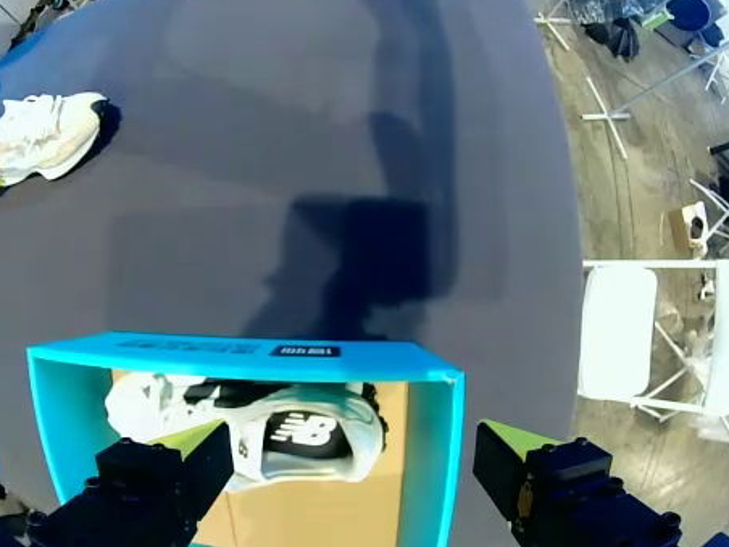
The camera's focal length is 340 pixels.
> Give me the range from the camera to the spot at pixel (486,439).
0.098 m
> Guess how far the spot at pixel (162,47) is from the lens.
0.355 m
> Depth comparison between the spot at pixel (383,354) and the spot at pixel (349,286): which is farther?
The spot at pixel (349,286)
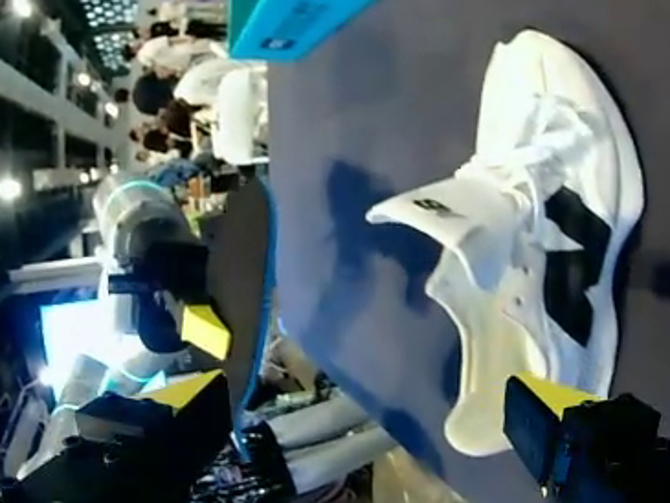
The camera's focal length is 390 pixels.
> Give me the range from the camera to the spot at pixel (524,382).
0.096 m
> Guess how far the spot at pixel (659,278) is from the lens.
0.187 m
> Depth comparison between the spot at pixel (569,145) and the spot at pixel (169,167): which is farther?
The spot at pixel (169,167)
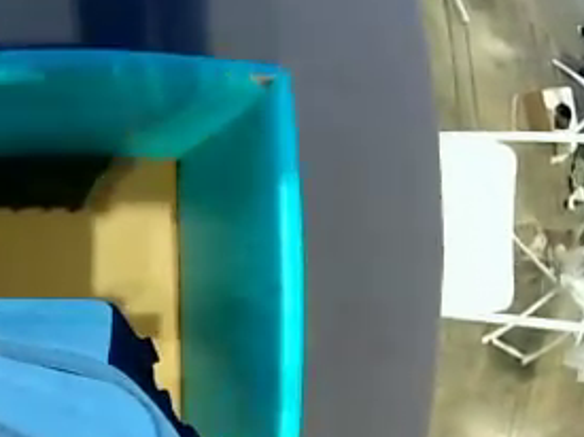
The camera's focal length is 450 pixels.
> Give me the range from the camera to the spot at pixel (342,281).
0.337 m
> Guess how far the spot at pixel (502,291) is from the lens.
0.983 m
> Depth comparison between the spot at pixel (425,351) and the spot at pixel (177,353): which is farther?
The spot at pixel (425,351)
